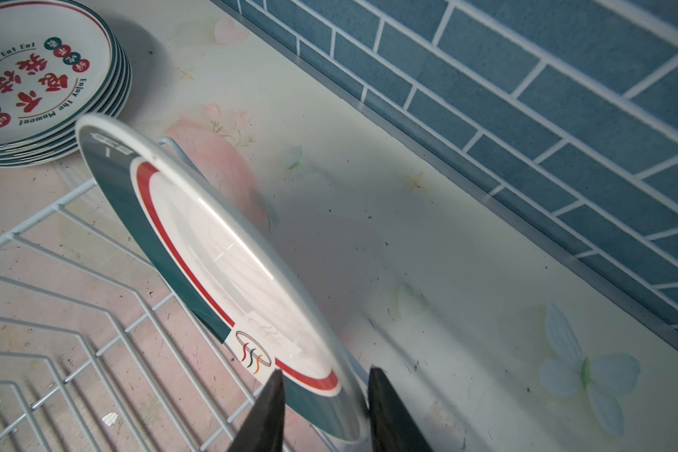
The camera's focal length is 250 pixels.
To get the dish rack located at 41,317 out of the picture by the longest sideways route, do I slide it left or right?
right

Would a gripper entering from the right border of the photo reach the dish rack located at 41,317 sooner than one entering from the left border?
no

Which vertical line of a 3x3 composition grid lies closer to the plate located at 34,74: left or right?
left

